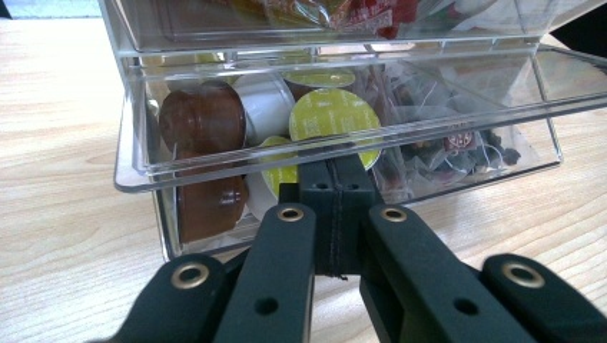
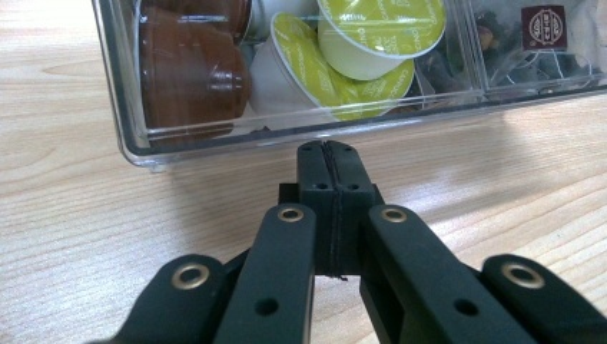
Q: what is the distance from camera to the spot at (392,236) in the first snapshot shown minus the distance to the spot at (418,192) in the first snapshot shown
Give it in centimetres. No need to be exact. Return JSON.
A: {"result_cm": -12}
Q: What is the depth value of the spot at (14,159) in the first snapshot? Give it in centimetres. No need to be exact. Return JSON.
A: {"result_cm": 23}
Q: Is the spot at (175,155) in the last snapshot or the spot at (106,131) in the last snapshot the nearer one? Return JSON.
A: {"result": "spot at (175,155) in the last snapshot"}
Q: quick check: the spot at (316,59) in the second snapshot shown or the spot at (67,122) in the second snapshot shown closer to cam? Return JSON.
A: {"result": "spot at (316,59) in the second snapshot shown"}
